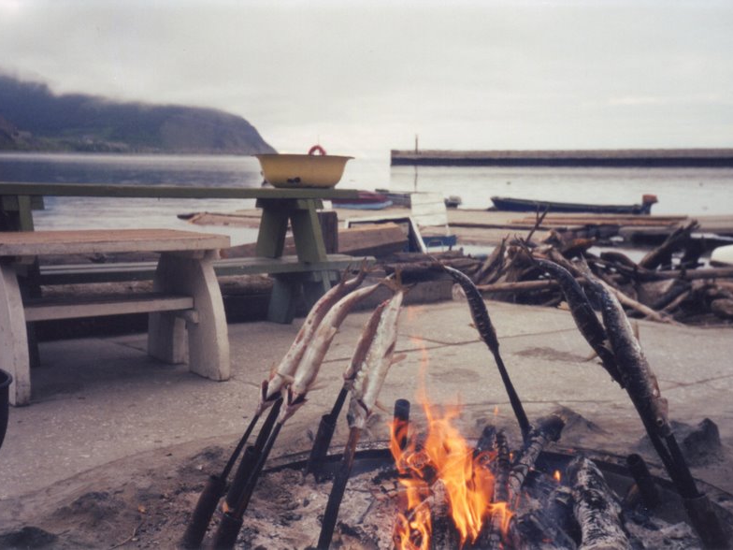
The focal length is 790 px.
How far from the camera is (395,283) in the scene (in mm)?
2102

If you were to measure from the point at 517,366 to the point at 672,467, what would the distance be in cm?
280

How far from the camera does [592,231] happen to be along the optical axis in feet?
59.8

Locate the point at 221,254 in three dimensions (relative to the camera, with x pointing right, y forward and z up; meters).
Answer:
(-1.31, 7.09, 0.18)

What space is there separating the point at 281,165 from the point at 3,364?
2.77 m

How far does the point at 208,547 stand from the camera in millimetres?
2224

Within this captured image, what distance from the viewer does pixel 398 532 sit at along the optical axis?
7.56ft

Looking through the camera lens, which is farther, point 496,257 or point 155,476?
point 496,257

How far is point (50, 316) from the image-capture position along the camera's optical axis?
412cm

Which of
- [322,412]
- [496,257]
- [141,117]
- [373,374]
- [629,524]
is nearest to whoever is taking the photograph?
[373,374]

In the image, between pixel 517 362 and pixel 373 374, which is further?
pixel 517 362

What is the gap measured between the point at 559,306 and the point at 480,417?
4.71 m

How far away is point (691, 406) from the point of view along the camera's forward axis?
4.11m

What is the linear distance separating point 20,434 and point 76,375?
3.80 feet

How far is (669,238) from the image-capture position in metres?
9.59

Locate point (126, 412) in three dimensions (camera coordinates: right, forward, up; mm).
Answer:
(-1173, 3835, -674)

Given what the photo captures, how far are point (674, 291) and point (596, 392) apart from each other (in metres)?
3.88

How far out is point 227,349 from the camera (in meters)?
4.55

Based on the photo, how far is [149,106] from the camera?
70245 mm

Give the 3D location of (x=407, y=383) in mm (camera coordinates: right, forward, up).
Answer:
(231, 4499, -620)

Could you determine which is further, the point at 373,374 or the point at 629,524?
the point at 629,524

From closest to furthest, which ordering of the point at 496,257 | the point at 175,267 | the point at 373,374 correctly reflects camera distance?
the point at 373,374 < the point at 175,267 < the point at 496,257

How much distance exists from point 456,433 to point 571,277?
1.01m
